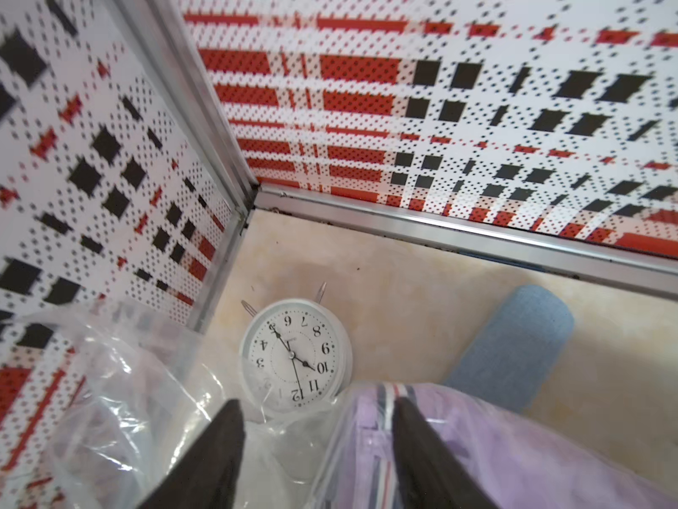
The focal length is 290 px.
Figure out whether the white alarm clock located at <295, 345> lies left or right of the hand. Tell me briefly. Answer: Easy: left.
Approach-axis distance from fingertips to the white alarm clock located at <295, 345>, please. Tell me briefly. Answer: About 15 cm.
